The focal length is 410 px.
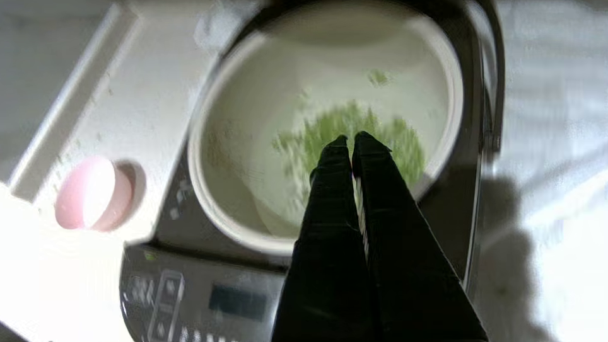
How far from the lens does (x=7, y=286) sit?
66.6 cm

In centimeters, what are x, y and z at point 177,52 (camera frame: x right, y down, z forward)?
(-21.6, -20.3, 71.0)

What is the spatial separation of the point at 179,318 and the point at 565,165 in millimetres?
355

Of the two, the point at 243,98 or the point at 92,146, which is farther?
the point at 92,146

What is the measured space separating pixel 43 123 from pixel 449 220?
28.76 inches

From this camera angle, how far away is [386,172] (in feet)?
0.365

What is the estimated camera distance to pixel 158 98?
0.687m

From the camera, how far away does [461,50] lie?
0.988 ft

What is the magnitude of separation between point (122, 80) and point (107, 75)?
0.164 ft

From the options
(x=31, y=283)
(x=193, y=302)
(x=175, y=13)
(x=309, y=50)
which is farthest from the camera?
(x=175, y=13)

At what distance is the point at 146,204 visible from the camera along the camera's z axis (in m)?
0.604

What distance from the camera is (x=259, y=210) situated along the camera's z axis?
37.4cm

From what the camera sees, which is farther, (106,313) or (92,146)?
(92,146)

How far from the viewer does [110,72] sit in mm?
785

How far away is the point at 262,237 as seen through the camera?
30.1 centimetres

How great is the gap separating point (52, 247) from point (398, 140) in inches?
22.48

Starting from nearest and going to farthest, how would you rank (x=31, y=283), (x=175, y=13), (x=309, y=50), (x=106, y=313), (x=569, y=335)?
(x=569, y=335) < (x=309, y=50) < (x=106, y=313) < (x=31, y=283) < (x=175, y=13)

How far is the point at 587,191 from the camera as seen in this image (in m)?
0.355

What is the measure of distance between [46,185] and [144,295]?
1.793 ft

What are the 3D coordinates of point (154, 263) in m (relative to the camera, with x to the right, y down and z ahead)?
(-0.106, 0.067, 0.298)

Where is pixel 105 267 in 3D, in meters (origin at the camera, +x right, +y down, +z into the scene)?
(-0.282, 0.138, 0.593)

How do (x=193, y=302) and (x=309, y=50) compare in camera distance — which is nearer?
(x=193, y=302)

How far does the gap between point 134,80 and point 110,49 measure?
106 millimetres
